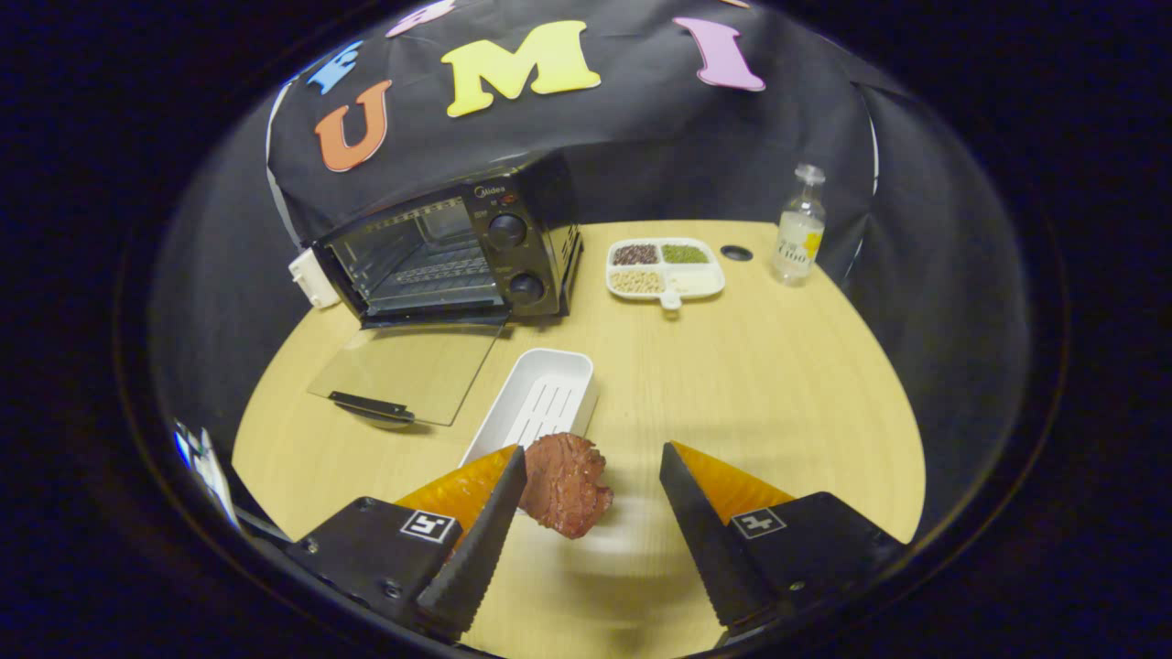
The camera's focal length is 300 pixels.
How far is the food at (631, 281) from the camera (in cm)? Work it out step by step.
Real size ≈ 6.7 cm
Edge pixels: (611, 281), (662, 281)
Size in the image = 662 − 611 = 51 px
Distance from the camera = focal length × real size ÷ size in the image = 300 × 6.7 ÷ 51 = 39.4 cm
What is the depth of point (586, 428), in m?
0.25
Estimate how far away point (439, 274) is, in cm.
41.6
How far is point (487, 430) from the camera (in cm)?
21.3
